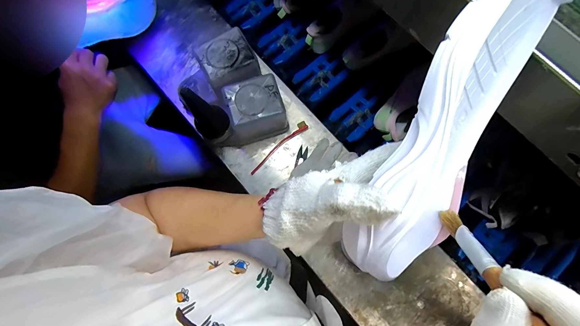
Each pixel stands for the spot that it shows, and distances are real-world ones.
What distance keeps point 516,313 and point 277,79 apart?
0.594 m

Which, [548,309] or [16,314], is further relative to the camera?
[16,314]

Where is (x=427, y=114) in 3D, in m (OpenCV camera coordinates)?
(0.096, -0.034, 0.179)

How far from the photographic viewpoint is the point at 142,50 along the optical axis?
2.243 feet

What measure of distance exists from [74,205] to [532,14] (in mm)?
348

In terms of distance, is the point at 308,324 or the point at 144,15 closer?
the point at 308,324

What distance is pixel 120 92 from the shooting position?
871mm

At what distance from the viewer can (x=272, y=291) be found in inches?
10.60

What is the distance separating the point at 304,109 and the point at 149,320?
0.509 m

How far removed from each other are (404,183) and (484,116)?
116 millimetres

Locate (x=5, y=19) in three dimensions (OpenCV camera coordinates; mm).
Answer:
(-418, -210, 382)

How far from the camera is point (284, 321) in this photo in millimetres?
248

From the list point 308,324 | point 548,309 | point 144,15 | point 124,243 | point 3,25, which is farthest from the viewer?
point 144,15

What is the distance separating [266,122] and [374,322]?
18.29 inches

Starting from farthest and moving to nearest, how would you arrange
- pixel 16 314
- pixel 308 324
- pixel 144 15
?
pixel 144 15
pixel 308 324
pixel 16 314

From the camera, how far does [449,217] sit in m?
0.200

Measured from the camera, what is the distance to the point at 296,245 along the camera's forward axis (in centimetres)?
22.8

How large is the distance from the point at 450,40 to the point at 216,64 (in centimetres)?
45.0

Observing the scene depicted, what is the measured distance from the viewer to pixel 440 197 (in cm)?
21.6

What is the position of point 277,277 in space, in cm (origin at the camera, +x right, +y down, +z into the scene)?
(-1.4, 13.3, 29.9)

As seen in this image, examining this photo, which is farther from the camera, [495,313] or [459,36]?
[459,36]

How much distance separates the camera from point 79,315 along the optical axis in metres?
0.160

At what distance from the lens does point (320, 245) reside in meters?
0.555
